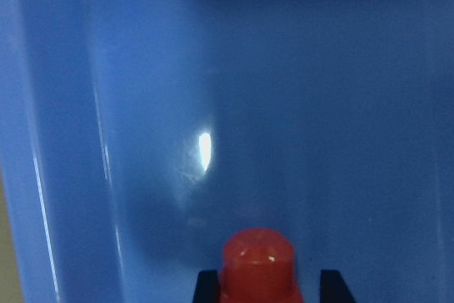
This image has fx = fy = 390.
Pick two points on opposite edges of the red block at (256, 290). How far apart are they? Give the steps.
Actual size ≈ 2.8 cm
Endpoints: (222, 290), (299, 290)
Size in the image = 299 - 222 = 77 px
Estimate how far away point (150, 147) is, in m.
0.153
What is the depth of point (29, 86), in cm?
11.9
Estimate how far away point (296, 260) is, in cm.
16.2
